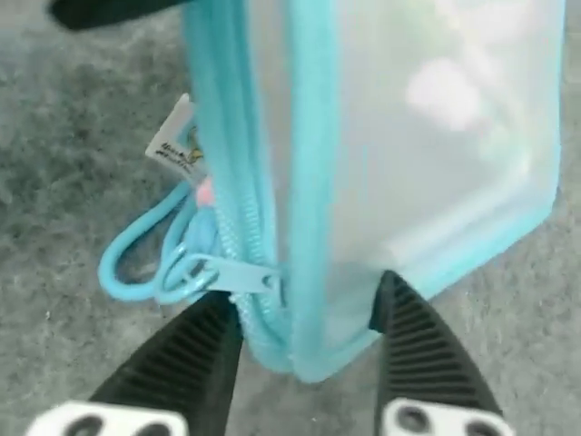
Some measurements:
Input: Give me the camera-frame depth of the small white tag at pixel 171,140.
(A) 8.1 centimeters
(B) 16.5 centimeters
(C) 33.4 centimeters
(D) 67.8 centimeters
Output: B
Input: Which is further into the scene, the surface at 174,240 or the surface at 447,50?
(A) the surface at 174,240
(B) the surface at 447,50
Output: B
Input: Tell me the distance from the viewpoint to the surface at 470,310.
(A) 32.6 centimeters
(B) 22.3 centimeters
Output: B
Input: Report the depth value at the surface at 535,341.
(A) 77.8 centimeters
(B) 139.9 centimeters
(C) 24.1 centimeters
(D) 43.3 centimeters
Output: C
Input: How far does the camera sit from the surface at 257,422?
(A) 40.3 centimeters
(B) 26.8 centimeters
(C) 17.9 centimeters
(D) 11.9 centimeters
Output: C
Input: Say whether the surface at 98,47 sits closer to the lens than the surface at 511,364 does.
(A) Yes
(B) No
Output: A
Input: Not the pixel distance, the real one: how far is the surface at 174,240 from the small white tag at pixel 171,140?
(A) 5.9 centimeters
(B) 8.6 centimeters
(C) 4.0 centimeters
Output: C
